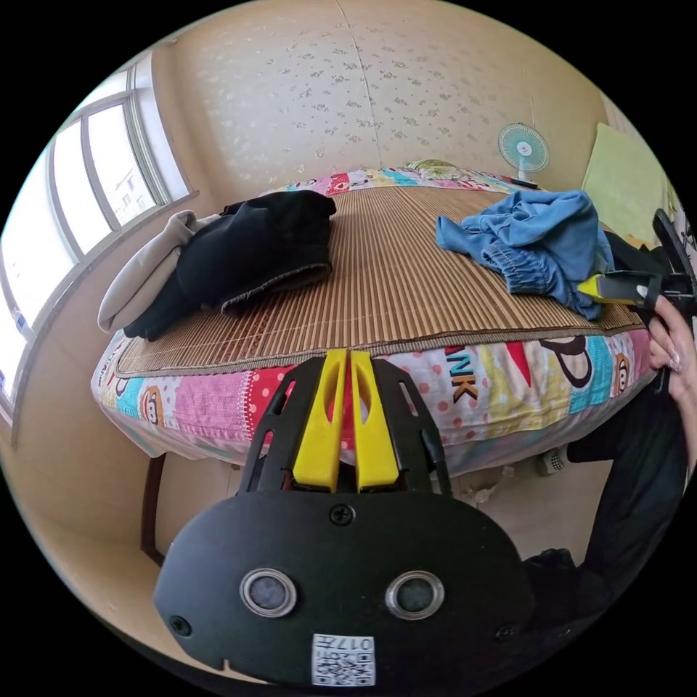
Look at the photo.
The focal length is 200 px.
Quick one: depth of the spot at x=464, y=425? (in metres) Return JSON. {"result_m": 0.165}
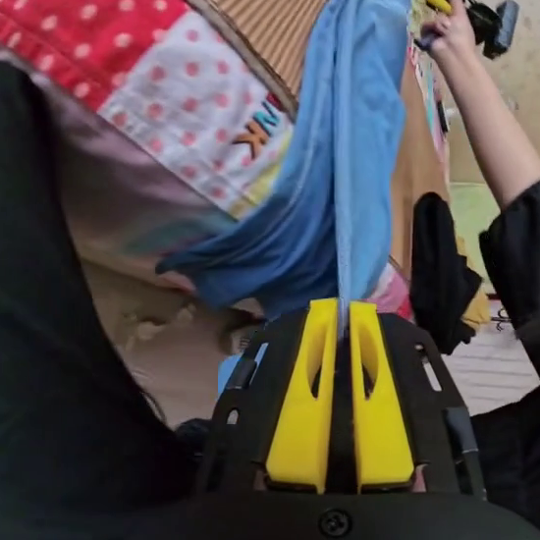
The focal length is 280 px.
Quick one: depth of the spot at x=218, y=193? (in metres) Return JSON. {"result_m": 0.209}
